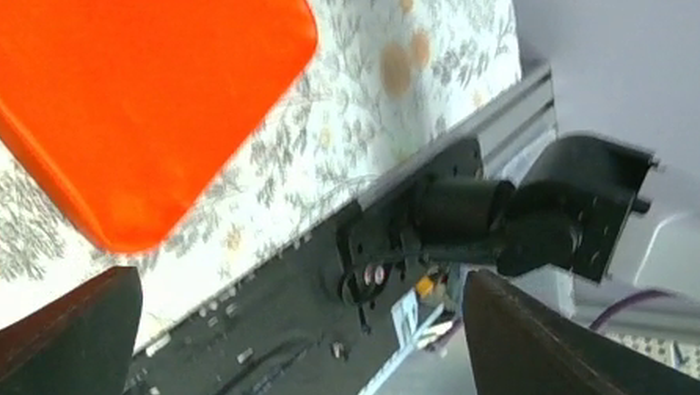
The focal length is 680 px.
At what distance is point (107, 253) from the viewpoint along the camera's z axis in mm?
286

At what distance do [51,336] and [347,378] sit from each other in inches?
13.60

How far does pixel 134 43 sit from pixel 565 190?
0.25 metres

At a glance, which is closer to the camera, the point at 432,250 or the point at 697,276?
the point at 697,276

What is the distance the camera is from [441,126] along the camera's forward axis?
0.54m

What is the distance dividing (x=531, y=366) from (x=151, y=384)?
24.0 cm

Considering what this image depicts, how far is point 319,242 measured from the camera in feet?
1.33

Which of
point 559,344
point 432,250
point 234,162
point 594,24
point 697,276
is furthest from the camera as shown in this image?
point 594,24

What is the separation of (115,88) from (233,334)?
0.465 feet

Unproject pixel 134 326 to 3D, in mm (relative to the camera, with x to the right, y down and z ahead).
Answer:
(-47, 28, 143)

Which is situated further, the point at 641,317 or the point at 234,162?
the point at 641,317

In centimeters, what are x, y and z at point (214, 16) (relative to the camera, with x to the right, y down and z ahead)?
(-6.7, -8.9, 32.7)

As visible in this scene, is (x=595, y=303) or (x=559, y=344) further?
(x=595, y=303)

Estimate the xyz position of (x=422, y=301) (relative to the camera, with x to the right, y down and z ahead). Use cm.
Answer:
(5.3, 7.8, 50.5)

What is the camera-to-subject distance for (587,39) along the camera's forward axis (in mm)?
705

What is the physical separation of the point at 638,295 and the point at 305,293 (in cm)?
35.1

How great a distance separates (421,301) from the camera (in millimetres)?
505

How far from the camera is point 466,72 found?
0.57m

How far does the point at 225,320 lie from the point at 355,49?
197mm

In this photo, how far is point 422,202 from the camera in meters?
0.47

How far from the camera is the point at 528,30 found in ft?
2.41

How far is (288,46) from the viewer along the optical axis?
0.37m

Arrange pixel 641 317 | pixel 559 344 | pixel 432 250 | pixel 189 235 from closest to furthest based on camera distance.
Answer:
pixel 559 344, pixel 189 235, pixel 432 250, pixel 641 317
